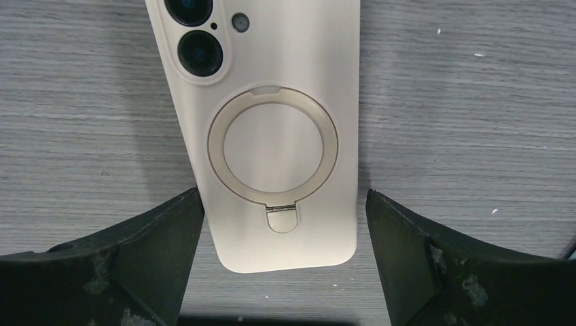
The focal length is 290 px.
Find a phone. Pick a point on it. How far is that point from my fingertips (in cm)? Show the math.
Where the fingertips would meet: pixel (283, 197), depth ~ 14.9 cm
Phone: pixel (261, 56), depth ~ 11.1 cm
Ahead = object depth - fingertip depth = 11.1 - 14.9 = -3.8 cm
Right of the fingertips ~ -0.8 cm
Down from the fingertips ~ -5.8 cm
Distance = sqrt(ahead**2 + right**2 + down**2) = sqrt((-3.8)**2 + (-0.8)**2 + (-5.8)**2) = 7.0 cm
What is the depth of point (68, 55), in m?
0.118
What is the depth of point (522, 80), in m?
0.131
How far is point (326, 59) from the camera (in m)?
0.112
